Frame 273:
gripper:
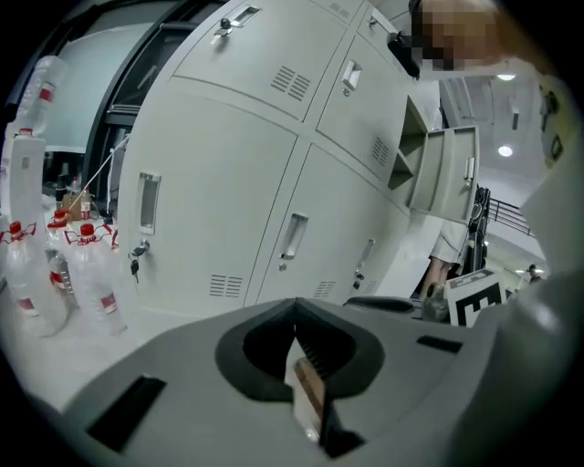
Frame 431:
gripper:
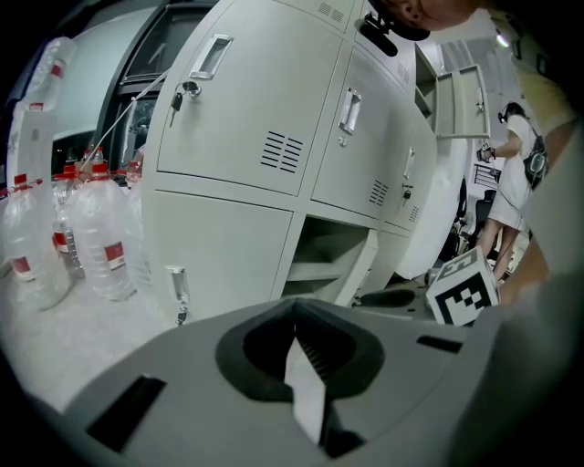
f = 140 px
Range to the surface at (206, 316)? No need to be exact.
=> Approximately 30 cm.
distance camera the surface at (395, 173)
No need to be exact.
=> 34 cm or so.
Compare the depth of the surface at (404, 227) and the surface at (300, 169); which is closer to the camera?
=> The surface at (300, 169) is closest.
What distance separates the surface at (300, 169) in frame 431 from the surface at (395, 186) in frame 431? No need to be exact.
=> Somewhere around 33 cm.
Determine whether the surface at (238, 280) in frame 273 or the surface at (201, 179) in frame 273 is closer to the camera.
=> It looks like the surface at (201, 179) in frame 273 is nearer.
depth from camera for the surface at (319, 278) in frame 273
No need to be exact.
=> 38 cm or so.
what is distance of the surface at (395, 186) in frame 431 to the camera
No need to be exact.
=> Looks like 36 cm.
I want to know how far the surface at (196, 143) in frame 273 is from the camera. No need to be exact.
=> About 17 cm from the camera.
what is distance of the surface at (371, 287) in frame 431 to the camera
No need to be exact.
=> The camera is 54 cm from the surface at (371, 287) in frame 431.
